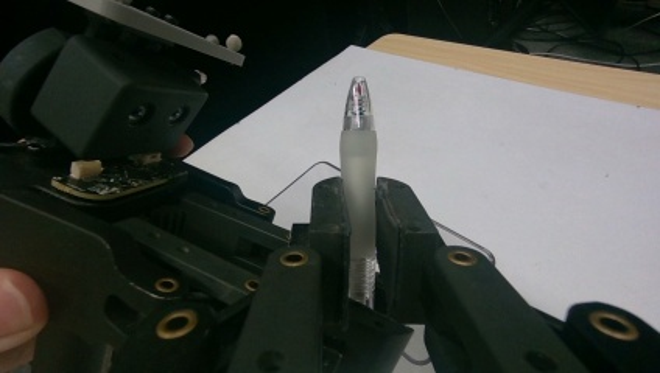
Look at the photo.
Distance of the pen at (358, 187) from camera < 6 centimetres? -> no
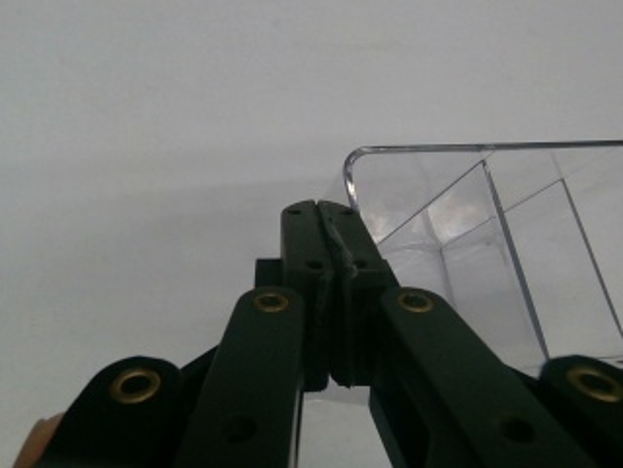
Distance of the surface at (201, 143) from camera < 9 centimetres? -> no
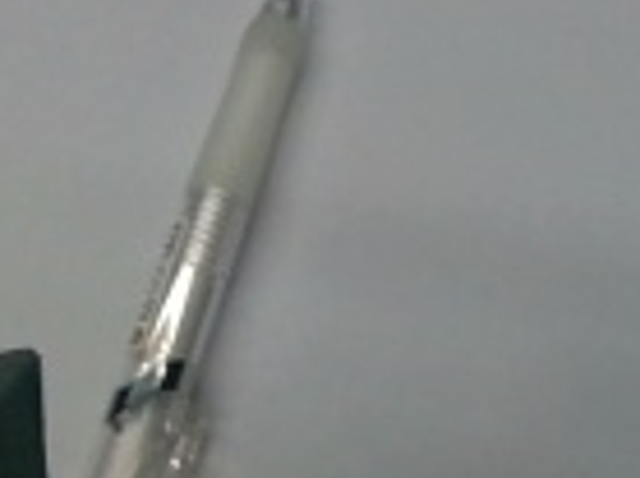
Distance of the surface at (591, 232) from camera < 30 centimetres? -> yes
